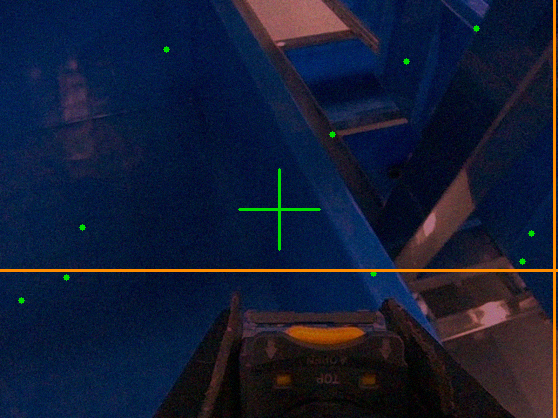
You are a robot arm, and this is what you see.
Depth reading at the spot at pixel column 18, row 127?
Roughly 0.519 m.
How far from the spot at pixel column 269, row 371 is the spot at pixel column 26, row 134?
Roughly 0.539 m.
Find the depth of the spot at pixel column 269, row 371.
Roughly 0.079 m.
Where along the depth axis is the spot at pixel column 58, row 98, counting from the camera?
Roughly 0.511 m.
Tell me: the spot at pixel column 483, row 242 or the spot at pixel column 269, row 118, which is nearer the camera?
The spot at pixel column 269, row 118.
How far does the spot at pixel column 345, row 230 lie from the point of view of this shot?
Roughly 0.234 m.
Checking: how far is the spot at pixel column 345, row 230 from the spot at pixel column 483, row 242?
Roughly 0.270 m.
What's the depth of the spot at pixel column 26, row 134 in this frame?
Roughly 0.524 m.
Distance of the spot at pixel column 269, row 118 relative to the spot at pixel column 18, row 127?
Roughly 0.360 m.
